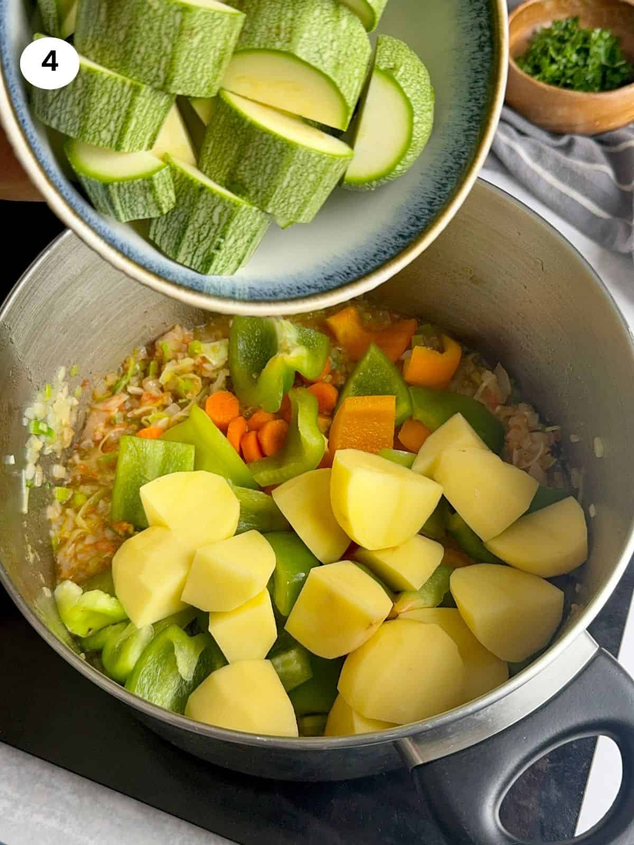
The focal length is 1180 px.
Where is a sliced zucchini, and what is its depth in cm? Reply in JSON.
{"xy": [391, 116], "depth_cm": 38.6}
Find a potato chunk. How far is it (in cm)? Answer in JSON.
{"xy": [403, 674], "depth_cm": 44.2}
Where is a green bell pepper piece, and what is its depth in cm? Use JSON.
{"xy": [173, 667], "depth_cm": 46.3}
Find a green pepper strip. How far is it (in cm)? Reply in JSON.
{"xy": [295, 443], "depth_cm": 53.1}
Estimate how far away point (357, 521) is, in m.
0.469
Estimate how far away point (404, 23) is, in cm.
40.5
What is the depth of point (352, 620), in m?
0.450
